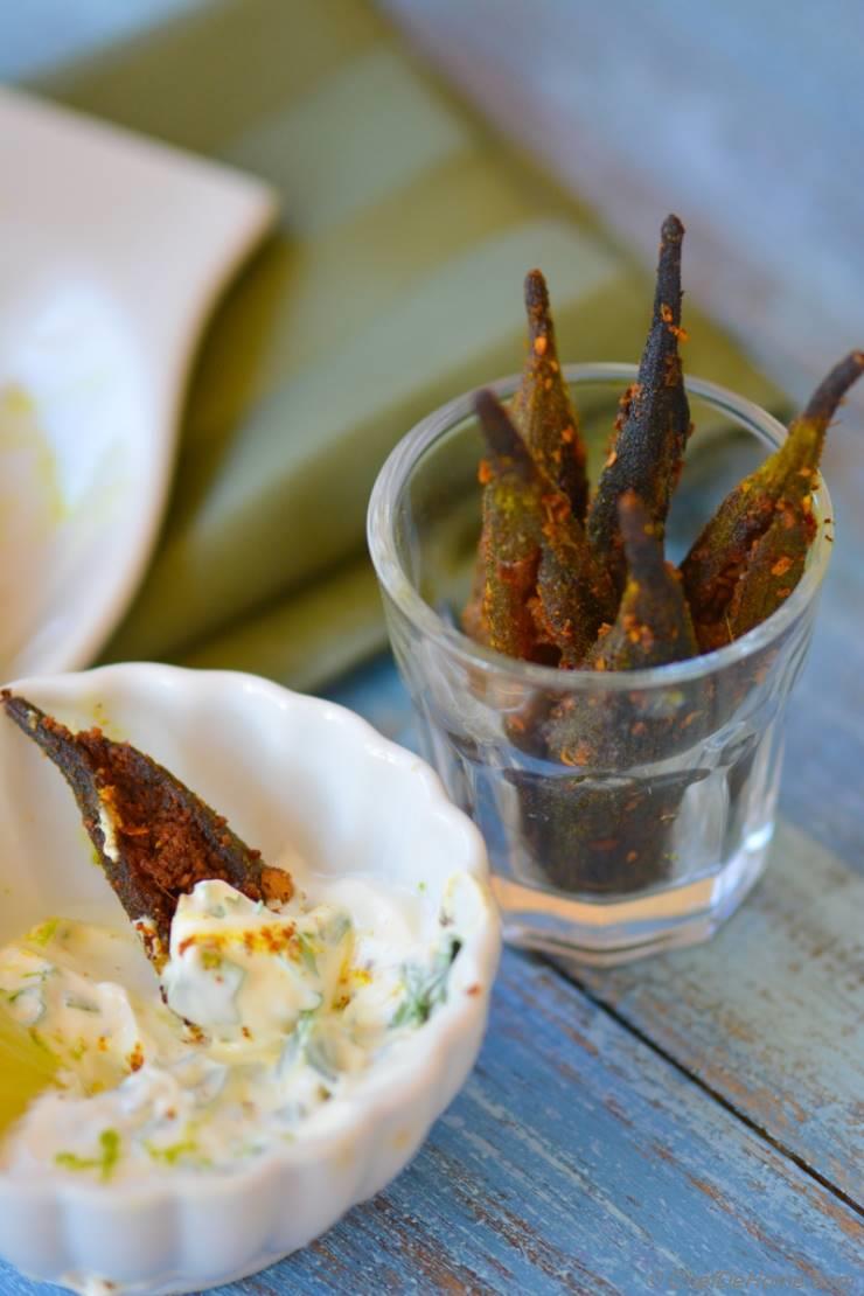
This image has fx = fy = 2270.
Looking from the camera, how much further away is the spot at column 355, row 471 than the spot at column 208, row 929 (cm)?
10.1
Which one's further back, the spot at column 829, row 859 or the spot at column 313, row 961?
spot at column 829, row 859
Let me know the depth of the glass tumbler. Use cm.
30.6
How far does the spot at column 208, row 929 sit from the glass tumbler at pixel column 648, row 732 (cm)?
6.5
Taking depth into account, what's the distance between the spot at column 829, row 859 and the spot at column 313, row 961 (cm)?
10.0
